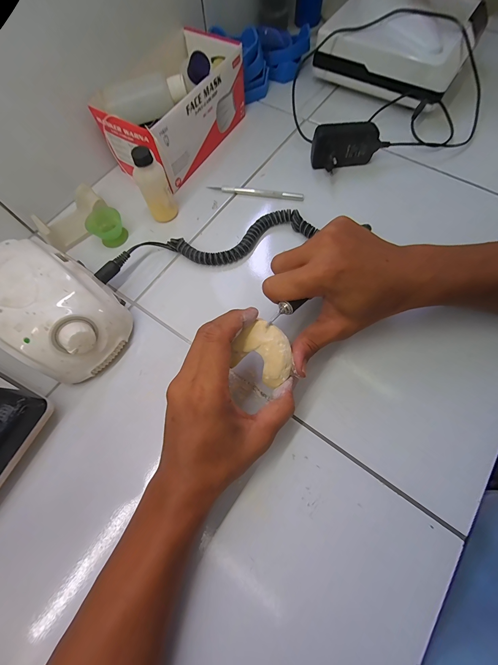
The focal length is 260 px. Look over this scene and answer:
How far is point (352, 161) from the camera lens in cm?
37.9

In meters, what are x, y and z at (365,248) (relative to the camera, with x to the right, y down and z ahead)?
(0.099, -0.071, 0.225)

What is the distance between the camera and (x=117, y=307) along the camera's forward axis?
28.2 centimetres

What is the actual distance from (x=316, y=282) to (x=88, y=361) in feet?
0.760

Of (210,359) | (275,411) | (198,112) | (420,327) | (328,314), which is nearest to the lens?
(210,359)

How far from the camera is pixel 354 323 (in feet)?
0.766

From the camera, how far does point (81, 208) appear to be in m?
0.366

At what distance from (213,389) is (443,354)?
0.249m

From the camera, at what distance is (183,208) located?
1.206ft

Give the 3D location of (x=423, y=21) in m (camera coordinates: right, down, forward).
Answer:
(0.245, -0.436, 0.371)

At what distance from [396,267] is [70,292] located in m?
0.295

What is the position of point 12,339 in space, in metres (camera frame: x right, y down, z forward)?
(-0.211, 0.007, 0.235)

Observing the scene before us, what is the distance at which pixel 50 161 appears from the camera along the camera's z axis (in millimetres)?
382

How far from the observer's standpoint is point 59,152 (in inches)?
15.06

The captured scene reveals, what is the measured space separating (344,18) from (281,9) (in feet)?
0.363

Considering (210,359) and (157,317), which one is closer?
(210,359)

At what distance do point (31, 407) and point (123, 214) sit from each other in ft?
0.889

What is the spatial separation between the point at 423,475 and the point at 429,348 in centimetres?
12.4

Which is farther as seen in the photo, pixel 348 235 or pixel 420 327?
pixel 420 327

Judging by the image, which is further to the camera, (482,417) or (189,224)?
(189,224)

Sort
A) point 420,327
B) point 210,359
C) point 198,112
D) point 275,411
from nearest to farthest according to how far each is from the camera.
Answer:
point 210,359 < point 275,411 < point 420,327 < point 198,112

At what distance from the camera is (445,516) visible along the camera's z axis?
234 millimetres

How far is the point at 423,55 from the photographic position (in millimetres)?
367
